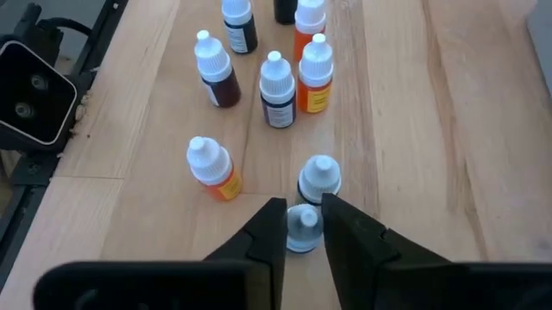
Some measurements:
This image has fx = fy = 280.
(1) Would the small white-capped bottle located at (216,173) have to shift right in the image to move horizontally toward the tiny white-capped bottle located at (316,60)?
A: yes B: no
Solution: A
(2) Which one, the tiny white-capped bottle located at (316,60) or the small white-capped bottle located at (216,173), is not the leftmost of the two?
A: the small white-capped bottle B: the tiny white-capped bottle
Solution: B
